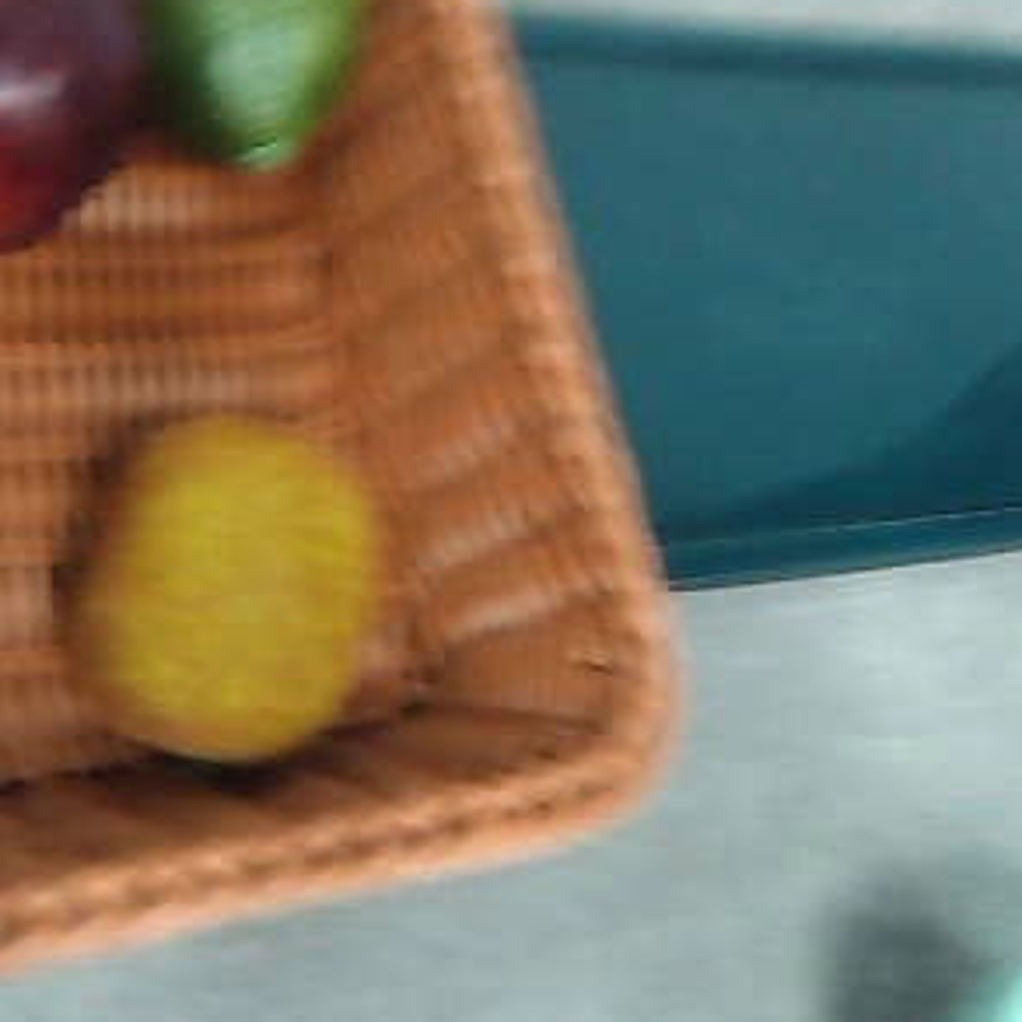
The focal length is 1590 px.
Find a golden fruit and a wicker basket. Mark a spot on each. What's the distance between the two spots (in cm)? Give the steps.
Golden fruit: pixel (229, 582), depth ≈ 29.9 cm
Wicker basket: pixel (593, 589), depth ≈ 32.9 cm
Offset across the image ≈ 7.1 cm
Depth offset = 32.9 - 29.9 = 3.0 cm
Total distance = sqrt(offset across the image^2 + depth offset^2) = sqrt(7.1^2 + 3.0^2) = 7.7 cm
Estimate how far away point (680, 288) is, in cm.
43.3
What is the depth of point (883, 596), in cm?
43.9
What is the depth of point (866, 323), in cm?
45.7
